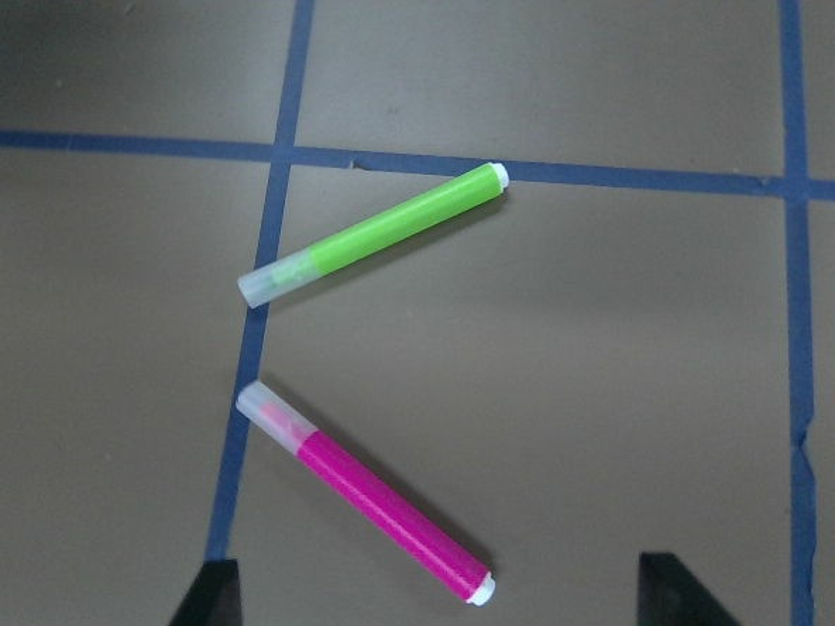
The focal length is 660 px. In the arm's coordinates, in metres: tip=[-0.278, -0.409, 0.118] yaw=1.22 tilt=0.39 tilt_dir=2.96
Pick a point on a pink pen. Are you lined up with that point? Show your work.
Pink pen: pixel (447, 561)
Going straight down, the gripper lands at: (437, 551)
Offset right in the image ≈ 0.004 m
Offset up in the image ≈ -0.004 m
Image right, in the arm's axes = (cos(yaw), sin(yaw)) = (cos(1.22), sin(1.22)) = (0.344, 0.939)
Image up, in the arm's axes = (-sin(yaw), cos(yaw)) = (-0.939, 0.344)
Move = offset right × image right + offset up × image up = 0.004 × (0.344, 0.939) + (-0.004) × (-0.939, 0.344) = (0.005, 0.002) m
Target = tip + move = (-0.278, -0.409) + (0.005, 0.002) = (-0.273, -0.407) m
Length of the move = √(0.005² + 0.002²) = 0.005 m
Lined up (within 0.02 m)? 0.005 < 0.02, so yes
